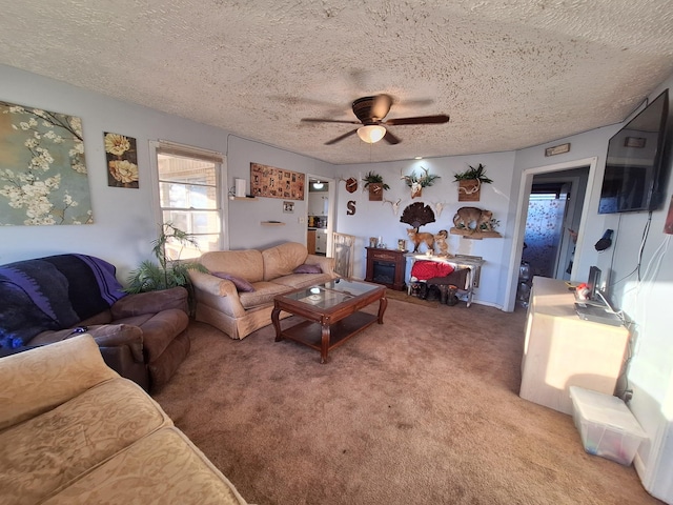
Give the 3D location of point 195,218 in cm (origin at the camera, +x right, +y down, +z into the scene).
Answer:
(-180, -44, 326)

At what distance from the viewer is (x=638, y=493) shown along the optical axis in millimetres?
1311

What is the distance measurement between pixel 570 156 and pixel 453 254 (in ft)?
6.40

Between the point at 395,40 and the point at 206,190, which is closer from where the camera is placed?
the point at 395,40

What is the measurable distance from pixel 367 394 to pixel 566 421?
1.37 m

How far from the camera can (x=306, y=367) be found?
2.27m

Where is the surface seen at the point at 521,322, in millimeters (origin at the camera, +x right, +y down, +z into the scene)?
(2524, 957, 3494)

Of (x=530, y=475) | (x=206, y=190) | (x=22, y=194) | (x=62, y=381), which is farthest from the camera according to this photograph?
(x=206, y=190)

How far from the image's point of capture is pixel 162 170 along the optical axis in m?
2.89

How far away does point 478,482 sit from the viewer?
1.33 meters

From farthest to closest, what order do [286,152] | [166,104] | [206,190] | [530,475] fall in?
1. [286,152]
2. [206,190]
3. [166,104]
4. [530,475]

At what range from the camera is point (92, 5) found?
130 centimetres

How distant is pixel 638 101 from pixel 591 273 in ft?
4.74

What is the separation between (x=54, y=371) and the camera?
1.13 m

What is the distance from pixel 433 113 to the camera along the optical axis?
2.50 meters

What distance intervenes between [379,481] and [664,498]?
1.42 metres

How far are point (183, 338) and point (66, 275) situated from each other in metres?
1.00

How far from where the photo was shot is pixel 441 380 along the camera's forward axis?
2166 millimetres

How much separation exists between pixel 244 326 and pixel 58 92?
259cm

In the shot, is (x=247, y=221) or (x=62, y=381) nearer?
(x=62, y=381)

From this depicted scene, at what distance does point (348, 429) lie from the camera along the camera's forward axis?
163cm

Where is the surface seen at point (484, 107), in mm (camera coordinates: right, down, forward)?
(1352, -1323, 2338)

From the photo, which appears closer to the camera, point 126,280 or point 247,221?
point 126,280
